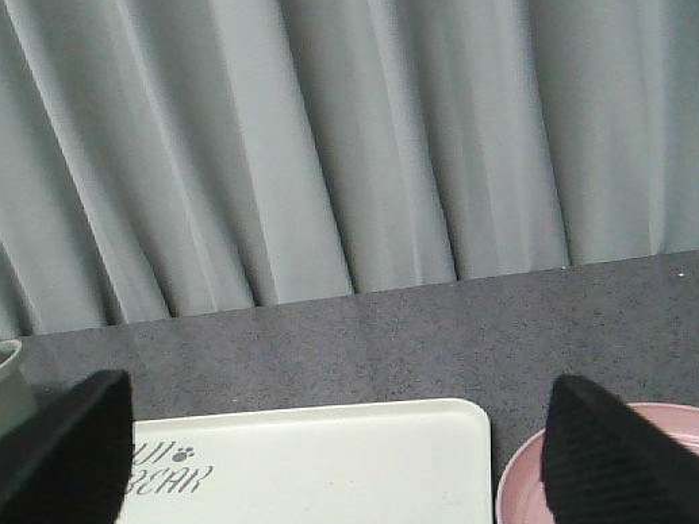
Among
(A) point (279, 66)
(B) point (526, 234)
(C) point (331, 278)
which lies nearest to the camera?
(A) point (279, 66)

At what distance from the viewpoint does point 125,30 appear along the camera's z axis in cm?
72.1

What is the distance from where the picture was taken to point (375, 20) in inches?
26.80

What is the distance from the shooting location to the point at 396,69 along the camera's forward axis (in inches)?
27.44

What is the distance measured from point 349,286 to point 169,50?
1.129 ft

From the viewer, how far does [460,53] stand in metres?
0.707

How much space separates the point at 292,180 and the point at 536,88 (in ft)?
0.929

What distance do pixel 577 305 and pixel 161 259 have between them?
1.690ft

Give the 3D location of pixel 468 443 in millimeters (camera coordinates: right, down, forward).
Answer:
(94, 144, 530)

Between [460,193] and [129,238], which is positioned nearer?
[460,193]

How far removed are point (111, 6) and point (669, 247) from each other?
66.7 centimetres

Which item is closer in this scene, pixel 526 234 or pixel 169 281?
pixel 526 234

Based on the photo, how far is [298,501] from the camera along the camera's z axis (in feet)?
1.696

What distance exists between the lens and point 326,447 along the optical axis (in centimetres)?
56.6

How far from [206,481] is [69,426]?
50.2 centimetres

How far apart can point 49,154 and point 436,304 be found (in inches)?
19.95

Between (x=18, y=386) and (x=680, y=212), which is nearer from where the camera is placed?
(x=18, y=386)

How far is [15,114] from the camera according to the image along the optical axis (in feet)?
2.626

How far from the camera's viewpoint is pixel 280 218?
79.8 cm

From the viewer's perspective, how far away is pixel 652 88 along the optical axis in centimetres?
68.8

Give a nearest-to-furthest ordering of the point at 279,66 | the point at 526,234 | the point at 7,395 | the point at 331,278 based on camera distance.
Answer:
the point at 7,395, the point at 279,66, the point at 526,234, the point at 331,278

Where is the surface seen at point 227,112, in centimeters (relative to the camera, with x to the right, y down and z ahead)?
(-14.0, -17.2, 76.8)

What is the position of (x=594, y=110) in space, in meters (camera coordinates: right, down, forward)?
(0.262, -0.163, 0.720)
